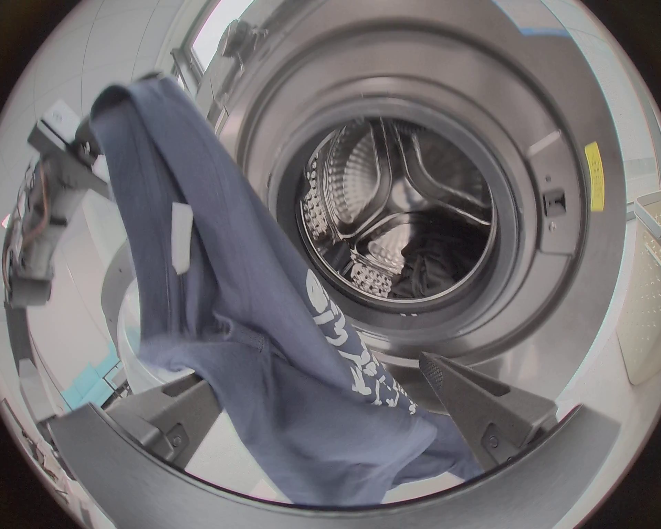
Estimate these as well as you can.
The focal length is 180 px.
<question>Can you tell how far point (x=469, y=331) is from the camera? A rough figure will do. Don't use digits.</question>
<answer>eighteen centimetres</answer>
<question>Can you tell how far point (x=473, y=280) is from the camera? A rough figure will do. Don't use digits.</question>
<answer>twenty-one centimetres</answer>
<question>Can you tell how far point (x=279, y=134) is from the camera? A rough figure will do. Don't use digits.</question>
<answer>eighteen centimetres</answer>
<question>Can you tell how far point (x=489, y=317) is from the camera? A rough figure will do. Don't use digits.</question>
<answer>sixteen centimetres</answer>
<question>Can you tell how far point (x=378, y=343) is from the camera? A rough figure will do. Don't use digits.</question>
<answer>twenty-nine centimetres</answer>
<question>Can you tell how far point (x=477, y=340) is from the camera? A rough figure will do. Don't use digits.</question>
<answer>eighteen centimetres</answer>
